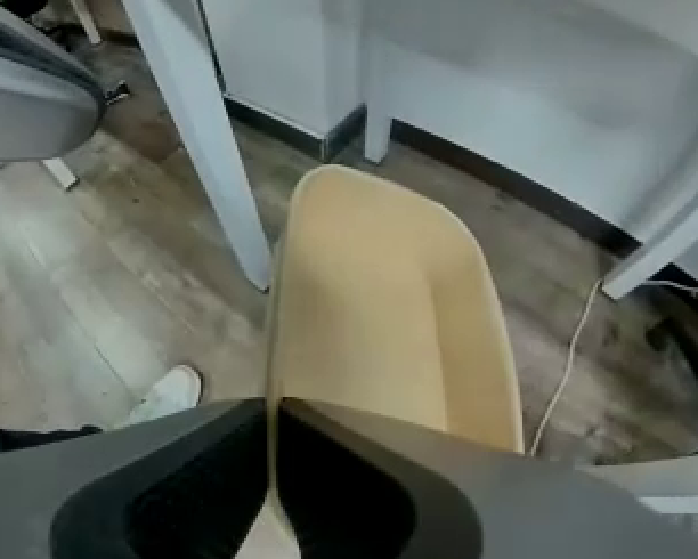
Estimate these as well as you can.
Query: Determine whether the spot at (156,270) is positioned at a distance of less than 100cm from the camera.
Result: Yes
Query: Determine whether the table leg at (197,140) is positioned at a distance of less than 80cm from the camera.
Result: Yes
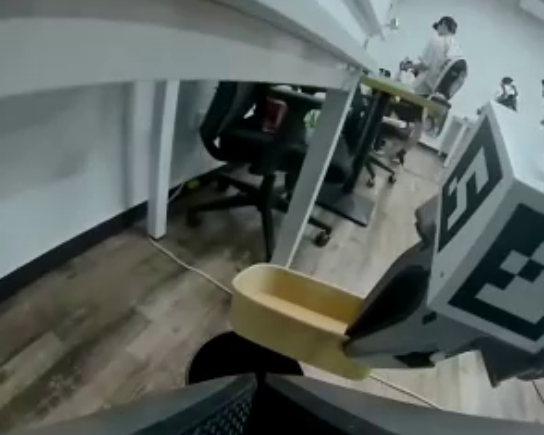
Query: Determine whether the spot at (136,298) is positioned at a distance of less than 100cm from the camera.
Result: Yes
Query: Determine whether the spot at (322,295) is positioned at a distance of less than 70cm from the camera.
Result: Yes
